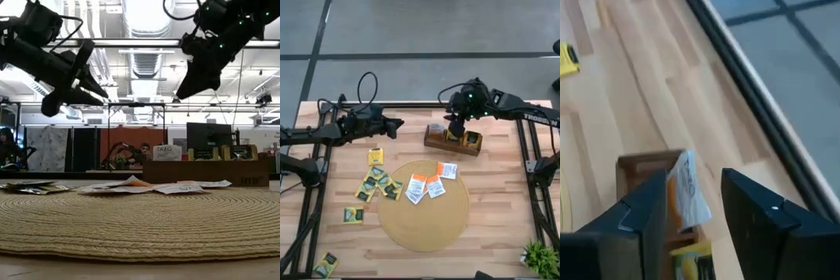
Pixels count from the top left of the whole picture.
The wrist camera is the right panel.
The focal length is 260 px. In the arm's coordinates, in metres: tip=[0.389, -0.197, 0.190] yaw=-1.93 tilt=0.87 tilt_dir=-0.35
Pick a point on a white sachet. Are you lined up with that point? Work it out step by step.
White sachet: at (686, 193)
Going straight down, the gripper lands at: (685, 236)
Gap right in the image ≈ 0.000 m
Gap up in the image ≈ 0.034 m
Image right, in the arm's axes = (cos(yaw), sin(yaw)) = (cos(-1.93), sin(-1.93)) = (-0.352, -0.936)
Image up, in the arm's axes = (-sin(yaw), cos(yaw)) = (0.936, -0.352)
Move = gap right · image right + gap up · image up = 0.000 · (-0.352, -0.936) + 0.034 · (0.936, -0.352) = (0.032, -0.012) m
Goal = tip + move = (0.389, -0.197) + (0.032, -0.012) = (0.421, -0.209) m
Length of the move = √(0.032² + (-0.012)²) = 0.034 m
Lined up (within 0.02 m)? 0.034 ≥ 0.02, so no
